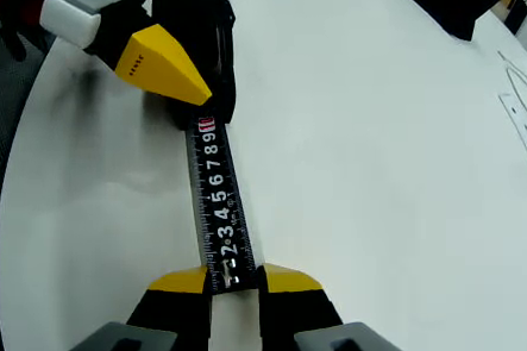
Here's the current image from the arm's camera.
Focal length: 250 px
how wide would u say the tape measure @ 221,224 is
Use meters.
0.024 meters.

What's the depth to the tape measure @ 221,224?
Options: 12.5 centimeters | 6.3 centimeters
12.5 centimeters

